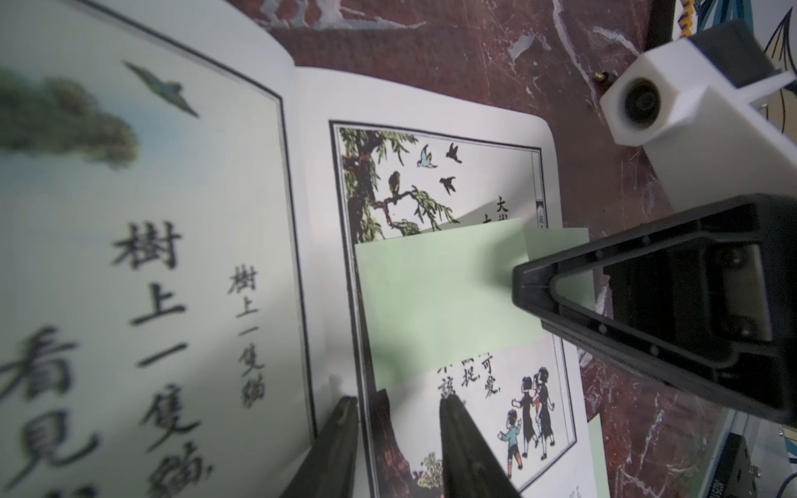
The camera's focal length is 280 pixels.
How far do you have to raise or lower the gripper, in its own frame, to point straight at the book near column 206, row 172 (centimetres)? The up/down move of the end effector in its own frame that lines it up with the book near column 206, row 172 is 7 centimetres up.
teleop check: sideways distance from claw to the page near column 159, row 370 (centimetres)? It comes to 6 centimetres to the left.
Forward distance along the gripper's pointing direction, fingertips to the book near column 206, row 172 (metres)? 0.02 metres.
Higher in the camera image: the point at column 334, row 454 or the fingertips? The fingertips are higher in the camera image.
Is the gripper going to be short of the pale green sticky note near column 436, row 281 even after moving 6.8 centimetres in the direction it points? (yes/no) no
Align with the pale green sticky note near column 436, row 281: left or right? Right, I think.
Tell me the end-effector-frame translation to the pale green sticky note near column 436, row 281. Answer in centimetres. Go 2 centimetres to the right, 2 centimetres up and 4 centimetres forward.
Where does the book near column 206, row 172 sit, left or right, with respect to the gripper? It's left for the book near column 206, row 172.
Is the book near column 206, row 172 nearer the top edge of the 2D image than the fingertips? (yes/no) Yes.
